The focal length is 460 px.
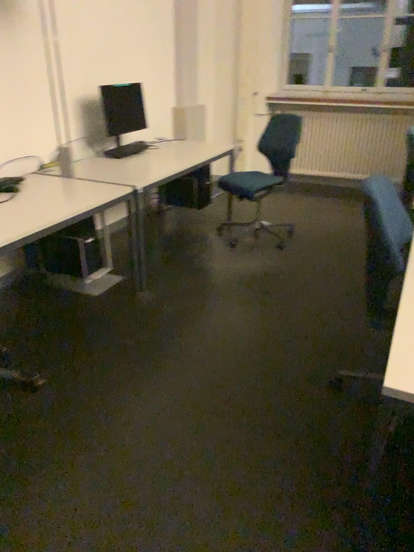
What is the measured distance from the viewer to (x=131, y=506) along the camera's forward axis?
63.0 inches

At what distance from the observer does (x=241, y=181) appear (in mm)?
3943

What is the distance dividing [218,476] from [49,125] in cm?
258

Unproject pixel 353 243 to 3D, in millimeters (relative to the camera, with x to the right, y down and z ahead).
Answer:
(1244, -222, 3869)

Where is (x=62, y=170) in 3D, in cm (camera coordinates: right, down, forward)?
(-90, -62, 288)

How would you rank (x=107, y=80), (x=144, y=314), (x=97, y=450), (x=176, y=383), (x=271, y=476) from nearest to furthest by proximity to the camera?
(x=271, y=476) → (x=97, y=450) → (x=176, y=383) → (x=144, y=314) → (x=107, y=80)

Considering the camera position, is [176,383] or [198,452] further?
[176,383]

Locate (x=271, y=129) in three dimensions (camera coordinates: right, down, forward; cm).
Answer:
(55, -118, 384)

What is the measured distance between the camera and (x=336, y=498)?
162 cm

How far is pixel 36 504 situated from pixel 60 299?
1.55m

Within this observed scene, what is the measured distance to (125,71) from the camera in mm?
3947

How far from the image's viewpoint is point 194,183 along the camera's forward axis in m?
4.20

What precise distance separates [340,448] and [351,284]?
1548 millimetres

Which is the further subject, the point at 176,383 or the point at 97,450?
the point at 176,383

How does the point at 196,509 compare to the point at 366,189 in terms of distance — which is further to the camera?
the point at 366,189

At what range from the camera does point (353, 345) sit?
8.20 feet

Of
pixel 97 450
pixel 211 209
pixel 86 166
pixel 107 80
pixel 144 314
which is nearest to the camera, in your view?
pixel 97 450

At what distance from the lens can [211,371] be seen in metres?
2.31

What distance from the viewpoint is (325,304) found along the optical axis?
9.64ft

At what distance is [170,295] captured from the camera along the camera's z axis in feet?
9.94

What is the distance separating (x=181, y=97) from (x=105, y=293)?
266cm

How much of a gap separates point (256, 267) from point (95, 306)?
1.24 m

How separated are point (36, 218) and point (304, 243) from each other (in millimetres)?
2336
